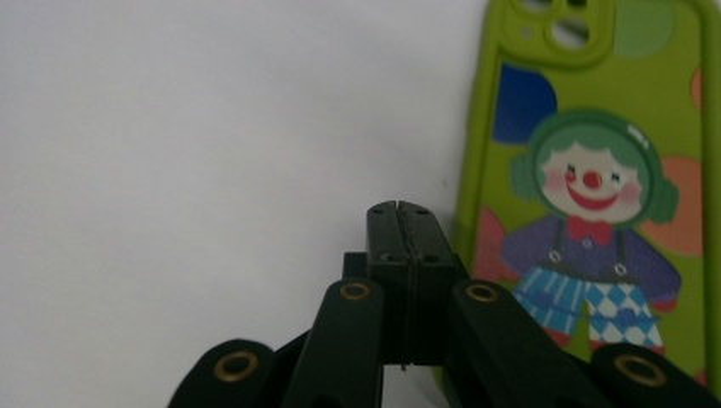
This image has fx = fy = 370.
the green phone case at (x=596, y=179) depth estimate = 4.5 inches
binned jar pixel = Not in frame
